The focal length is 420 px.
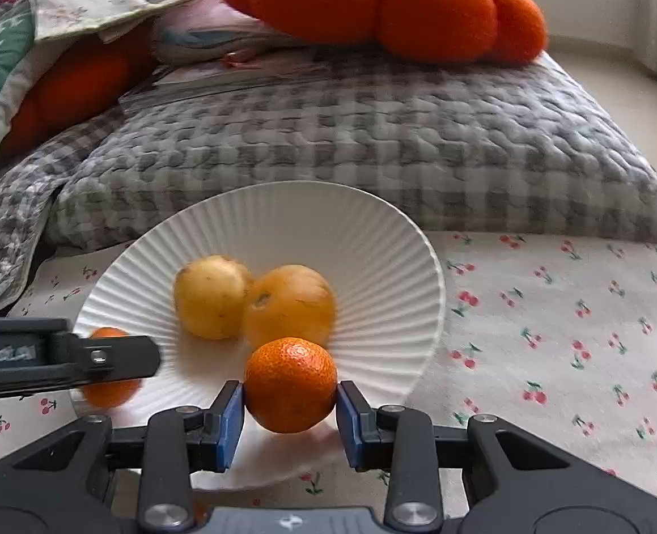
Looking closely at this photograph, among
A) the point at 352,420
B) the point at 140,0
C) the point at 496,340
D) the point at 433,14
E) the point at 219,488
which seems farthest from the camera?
the point at 140,0

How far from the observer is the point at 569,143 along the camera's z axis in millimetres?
264

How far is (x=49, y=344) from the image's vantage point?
0.338ft

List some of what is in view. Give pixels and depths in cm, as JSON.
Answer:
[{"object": "pale orange fruit", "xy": [290, 306], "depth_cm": 20.2}]

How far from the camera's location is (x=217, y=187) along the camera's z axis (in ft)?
1.032

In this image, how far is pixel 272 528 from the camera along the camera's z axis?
0.171ft

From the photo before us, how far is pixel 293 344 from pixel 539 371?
14.6 cm

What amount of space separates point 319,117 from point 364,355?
0.652 feet

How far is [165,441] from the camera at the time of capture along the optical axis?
7.5 centimetres

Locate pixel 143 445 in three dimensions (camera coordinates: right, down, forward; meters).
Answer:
(-0.040, 0.039, 0.080)

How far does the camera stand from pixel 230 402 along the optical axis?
0.112 metres

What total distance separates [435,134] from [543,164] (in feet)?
0.266

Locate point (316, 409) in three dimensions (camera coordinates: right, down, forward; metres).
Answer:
(-0.004, 0.046, 0.131)

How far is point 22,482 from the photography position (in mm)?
50

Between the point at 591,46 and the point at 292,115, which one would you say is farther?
the point at 591,46

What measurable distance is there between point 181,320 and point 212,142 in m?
0.160

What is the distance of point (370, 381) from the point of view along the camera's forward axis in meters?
0.181

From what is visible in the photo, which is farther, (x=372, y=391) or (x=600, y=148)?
(x=600, y=148)
